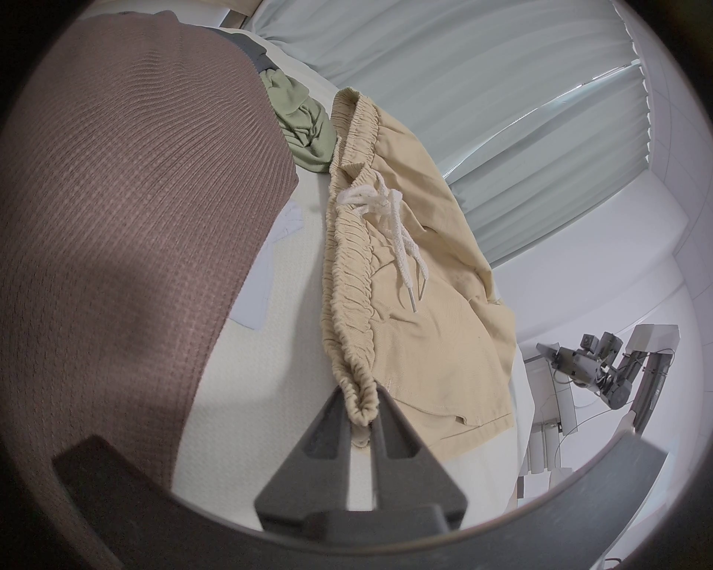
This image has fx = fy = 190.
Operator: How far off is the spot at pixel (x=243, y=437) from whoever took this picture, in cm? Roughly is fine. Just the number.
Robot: 5
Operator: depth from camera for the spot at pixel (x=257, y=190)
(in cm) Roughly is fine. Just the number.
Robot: 8
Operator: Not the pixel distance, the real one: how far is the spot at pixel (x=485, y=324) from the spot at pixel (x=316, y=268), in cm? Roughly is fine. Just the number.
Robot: 29
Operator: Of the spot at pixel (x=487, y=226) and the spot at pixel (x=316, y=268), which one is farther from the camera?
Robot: spot at pixel (x=487, y=226)
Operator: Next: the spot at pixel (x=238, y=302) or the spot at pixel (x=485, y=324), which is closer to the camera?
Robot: spot at pixel (x=238, y=302)
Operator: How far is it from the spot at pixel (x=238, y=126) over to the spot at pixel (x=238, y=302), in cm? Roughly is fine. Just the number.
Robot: 9
